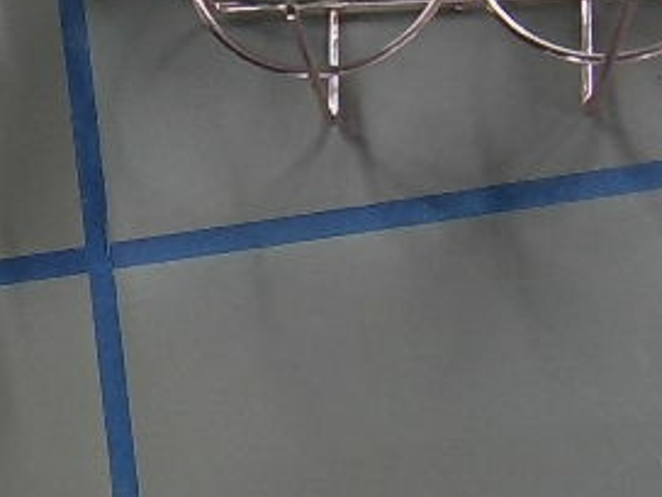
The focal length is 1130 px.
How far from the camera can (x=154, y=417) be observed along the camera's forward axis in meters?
0.405

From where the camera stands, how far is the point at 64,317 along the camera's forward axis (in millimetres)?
415

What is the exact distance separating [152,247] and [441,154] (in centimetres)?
10.9

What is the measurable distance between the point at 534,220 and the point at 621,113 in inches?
1.86

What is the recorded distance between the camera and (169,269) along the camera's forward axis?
413mm

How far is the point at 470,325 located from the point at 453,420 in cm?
3.4

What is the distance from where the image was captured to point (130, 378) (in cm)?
40.8

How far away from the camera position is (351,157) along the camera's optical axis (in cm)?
41.3

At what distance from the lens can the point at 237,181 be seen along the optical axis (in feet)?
1.366

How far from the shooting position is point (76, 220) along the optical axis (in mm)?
420

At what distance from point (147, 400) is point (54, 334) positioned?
0.043 m

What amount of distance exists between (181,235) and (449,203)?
0.319 ft

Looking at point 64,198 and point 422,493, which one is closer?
point 422,493

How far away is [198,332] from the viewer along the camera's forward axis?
409 millimetres

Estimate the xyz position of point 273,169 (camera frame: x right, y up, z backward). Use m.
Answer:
(-0.021, 0.028, -0.416)

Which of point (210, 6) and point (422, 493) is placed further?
point (210, 6)

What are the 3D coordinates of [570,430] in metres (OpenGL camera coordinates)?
(0.082, -0.062, -0.390)

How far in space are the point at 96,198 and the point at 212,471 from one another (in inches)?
4.33

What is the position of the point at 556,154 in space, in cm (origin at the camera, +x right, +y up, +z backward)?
(7.8, 3.2, -40.6)

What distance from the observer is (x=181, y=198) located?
41.7 cm
